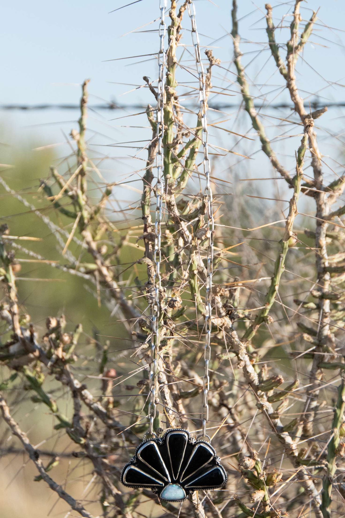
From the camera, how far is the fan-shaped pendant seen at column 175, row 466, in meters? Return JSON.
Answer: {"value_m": 0.336}
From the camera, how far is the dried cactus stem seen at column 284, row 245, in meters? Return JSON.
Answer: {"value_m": 0.369}
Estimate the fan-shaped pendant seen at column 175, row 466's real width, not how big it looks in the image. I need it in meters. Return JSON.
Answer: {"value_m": 0.052}
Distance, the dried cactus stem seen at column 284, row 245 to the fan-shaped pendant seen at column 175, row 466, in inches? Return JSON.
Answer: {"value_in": 5.4}
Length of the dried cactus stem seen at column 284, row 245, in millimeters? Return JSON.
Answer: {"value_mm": 124}
